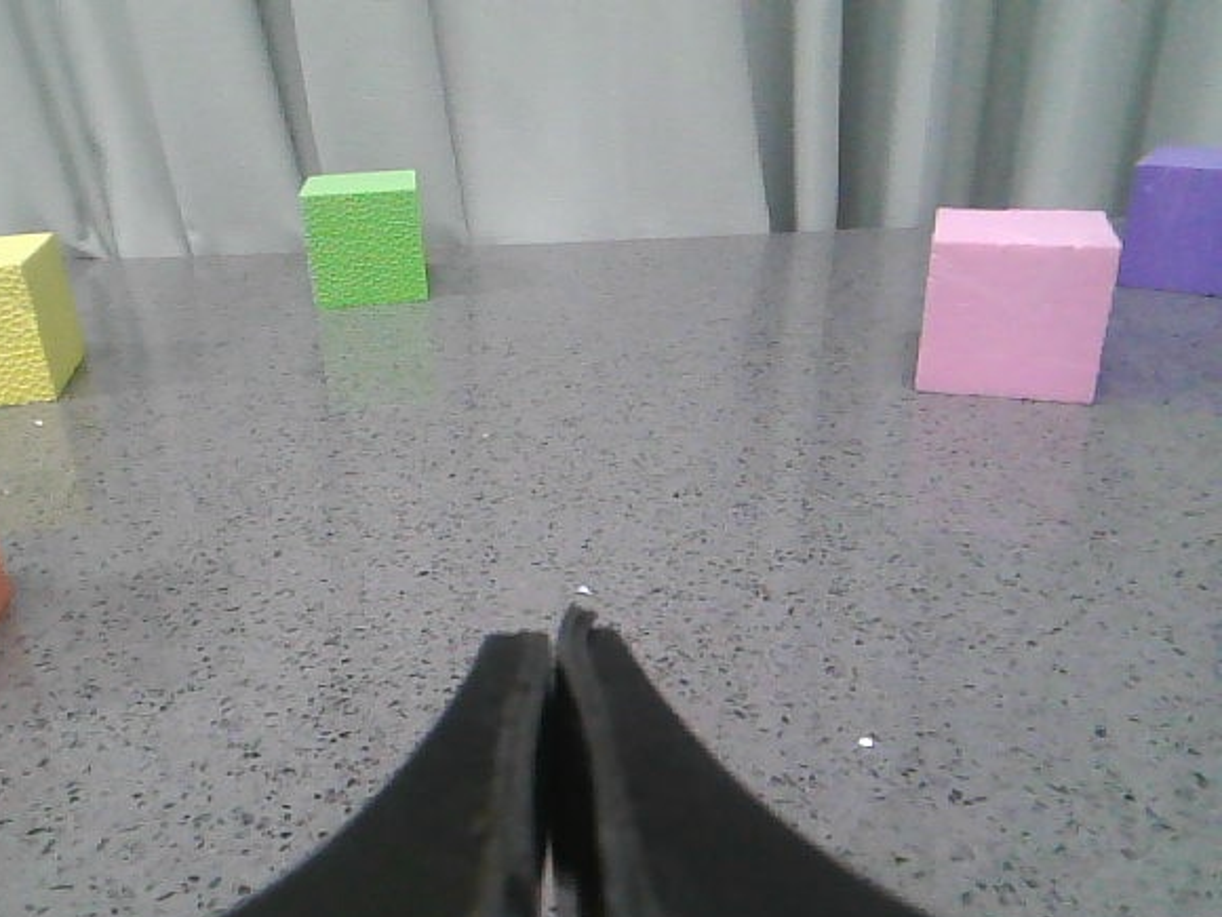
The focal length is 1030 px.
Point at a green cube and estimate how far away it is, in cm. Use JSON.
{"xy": [363, 216], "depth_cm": 53.9}
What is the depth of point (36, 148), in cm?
66.9
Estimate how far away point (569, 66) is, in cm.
64.4
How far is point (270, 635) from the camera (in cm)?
27.7
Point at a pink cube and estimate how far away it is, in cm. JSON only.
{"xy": [1018, 279], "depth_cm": 37.9}
